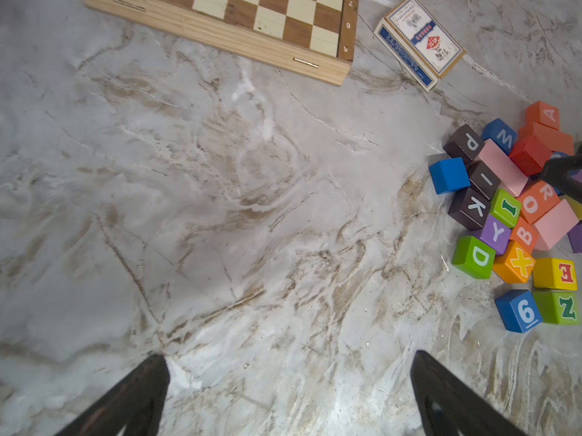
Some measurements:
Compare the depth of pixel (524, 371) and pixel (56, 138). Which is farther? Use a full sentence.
Of pixel (524, 371) and pixel (56, 138), the one sitting further away is pixel (524, 371).

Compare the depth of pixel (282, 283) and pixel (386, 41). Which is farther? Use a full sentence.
Of pixel (282, 283) and pixel (386, 41), the one sitting further away is pixel (386, 41).

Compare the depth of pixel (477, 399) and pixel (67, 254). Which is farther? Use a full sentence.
Of pixel (477, 399) and pixel (67, 254), the one sitting further away is pixel (67, 254).

